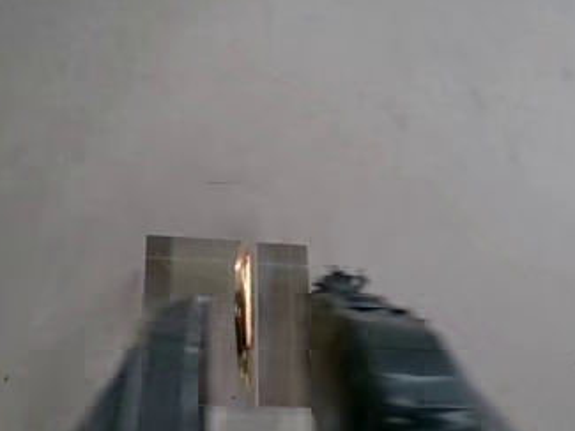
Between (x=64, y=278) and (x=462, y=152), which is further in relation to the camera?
(x=462, y=152)

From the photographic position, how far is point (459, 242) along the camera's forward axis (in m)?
0.16

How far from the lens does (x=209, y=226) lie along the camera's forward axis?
0.15 m

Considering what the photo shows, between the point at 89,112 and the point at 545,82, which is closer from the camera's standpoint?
the point at 89,112

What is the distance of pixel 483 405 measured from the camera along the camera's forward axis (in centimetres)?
7.4

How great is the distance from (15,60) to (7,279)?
52 millimetres

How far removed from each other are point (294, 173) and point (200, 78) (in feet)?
0.10

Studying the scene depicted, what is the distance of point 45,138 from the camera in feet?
0.47

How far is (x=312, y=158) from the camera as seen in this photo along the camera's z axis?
160 mm

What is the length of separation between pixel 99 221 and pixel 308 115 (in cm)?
5.5

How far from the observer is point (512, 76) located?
0.19 meters

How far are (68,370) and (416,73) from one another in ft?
0.36

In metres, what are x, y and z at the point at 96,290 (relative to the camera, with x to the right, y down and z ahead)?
(-0.037, 0.015, 0.133)

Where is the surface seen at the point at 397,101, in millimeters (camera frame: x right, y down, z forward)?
(25, -27, 174)

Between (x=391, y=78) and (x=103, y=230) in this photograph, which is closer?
(x=103, y=230)

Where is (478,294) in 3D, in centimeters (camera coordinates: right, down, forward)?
(4.0, 1.7, 15.7)

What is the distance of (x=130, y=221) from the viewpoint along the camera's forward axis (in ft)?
0.46

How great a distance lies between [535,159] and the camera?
0.584 feet

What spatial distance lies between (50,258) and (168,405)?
0.07 m

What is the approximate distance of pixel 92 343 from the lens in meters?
0.13

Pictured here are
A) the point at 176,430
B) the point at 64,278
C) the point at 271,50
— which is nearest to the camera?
the point at 176,430

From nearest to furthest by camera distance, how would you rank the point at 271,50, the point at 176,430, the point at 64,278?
the point at 176,430, the point at 64,278, the point at 271,50
